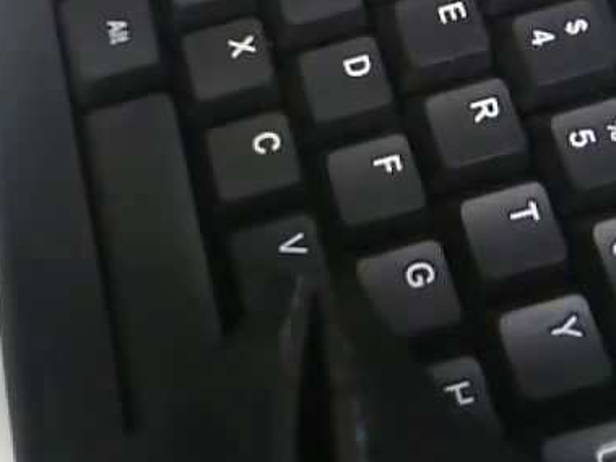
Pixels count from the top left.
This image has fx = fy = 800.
Looking through the camera, the spot at (x=335, y=197) is about 13.1 cm away.
The distance between the lens and the spot at (x=408, y=41) is 13.6 cm.
Looking through the camera, the spot at (x=361, y=243) is about 13.0 cm away.
The range from the camera to the spot at (x=205, y=348) is 12.9 cm.
